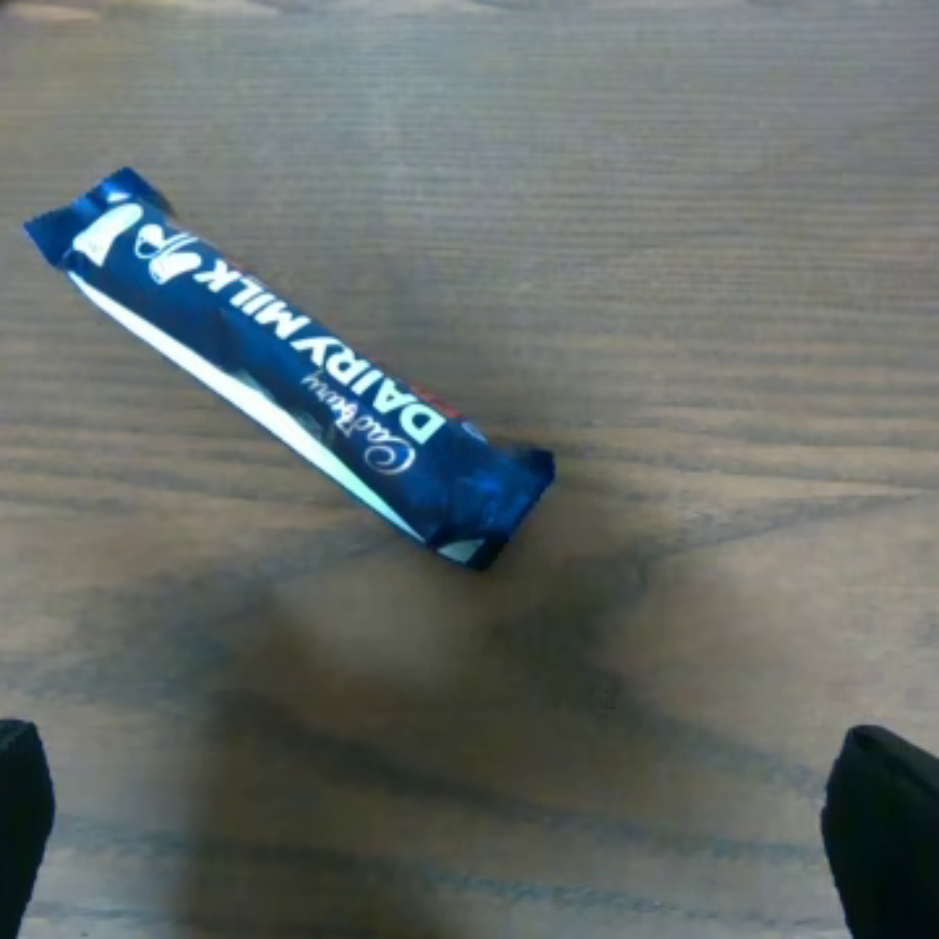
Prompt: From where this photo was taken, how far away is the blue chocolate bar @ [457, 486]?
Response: Roughly 191 millimeters.

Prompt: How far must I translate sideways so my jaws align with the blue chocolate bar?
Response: That's 7 millimeters to the right.

